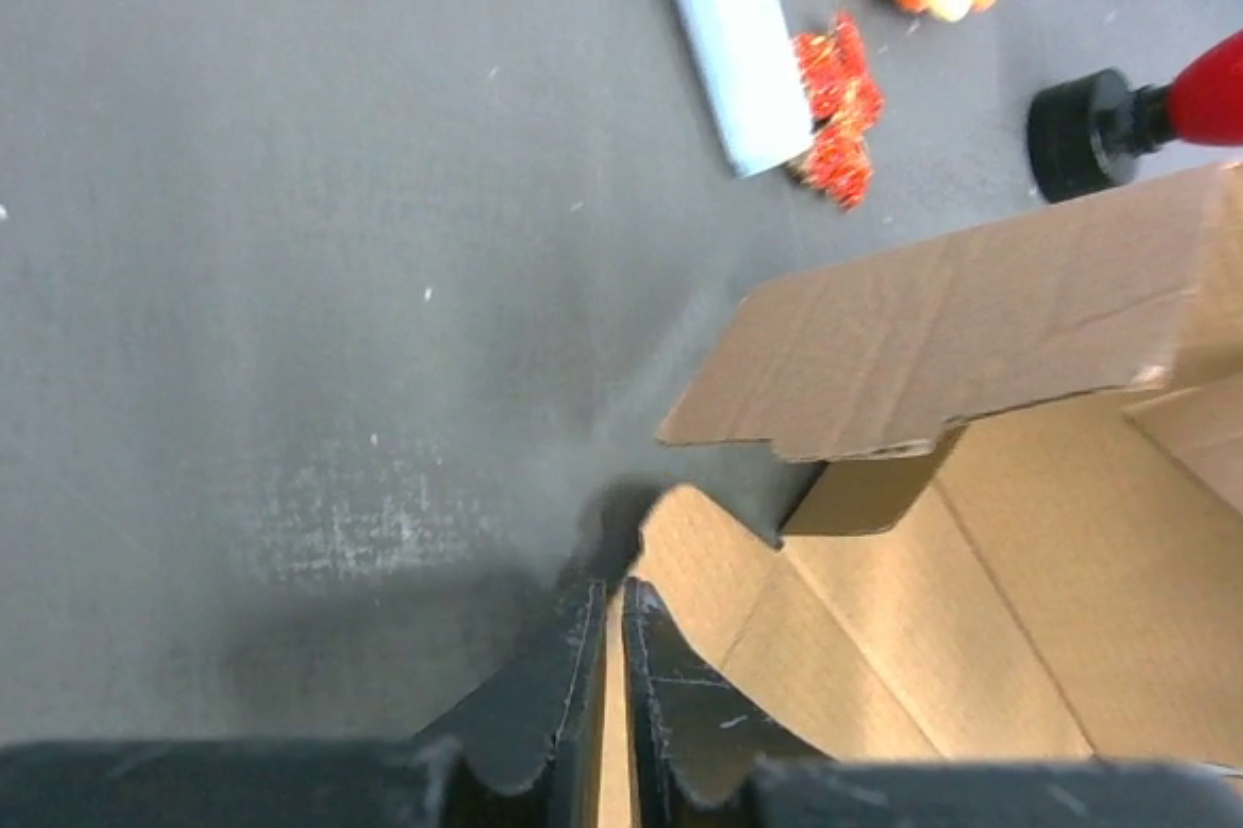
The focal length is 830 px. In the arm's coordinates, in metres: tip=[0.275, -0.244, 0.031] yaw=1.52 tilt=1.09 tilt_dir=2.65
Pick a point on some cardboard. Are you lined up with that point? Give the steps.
Cardboard: at (1024, 569)
Spot straight below the gripper: (560, 598)
Gap right in the image: about 0.150 m
Gap up in the image: about 0.003 m
Image right, in the arm's axes = (cos(yaw), sin(yaw)) = (cos(1.52), sin(1.52)) = (0.051, 0.999)
Image up, in the arm's axes = (-sin(yaw), cos(yaw)) = (-0.999, 0.051)
Move = gap right * image right + gap up * image up = 0.150 * (0.051, 0.999) + 0.003 * (-0.999, 0.051) = (0.005, 0.150) m
Goal = tip + move = (0.275, -0.244) + (0.005, 0.150) = (0.280, -0.094) m
Distance to move = sqrt(0.005^2 + 0.150^2) = 0.150 m
Lined up (within 0.02 m)? 0.150 >= 0.02, so no
